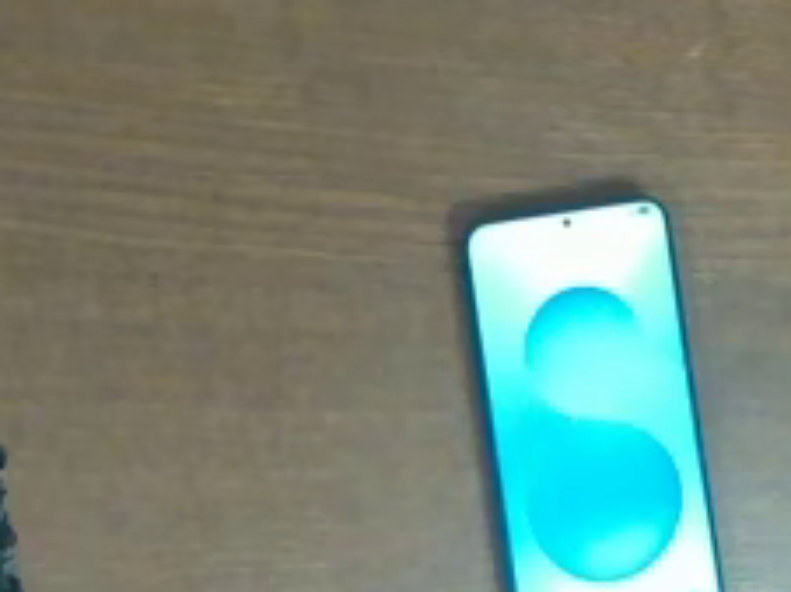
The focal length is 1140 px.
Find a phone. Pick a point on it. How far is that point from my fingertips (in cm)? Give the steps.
Where the fingertips would meet: pixel (539, 538), depth ~ 9.5 cm
Phone: pixel (568, 271), depth ~ 39.7 cm
Ahead = object depth - fingertip depth = 39.7 - 9.5 = 30.2 cm
Right of the fingertips ~ 0.7 cm
Down from the fingertips ~ 1.4 cm
Distance = sqrt(ahead**2 + right**2 + down**2) = sqrt(30.2**2 + 0.7**2 + 1.4**2) = 30.2 cm
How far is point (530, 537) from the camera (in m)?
0.39
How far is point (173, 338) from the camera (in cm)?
37.5
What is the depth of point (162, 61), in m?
0.38
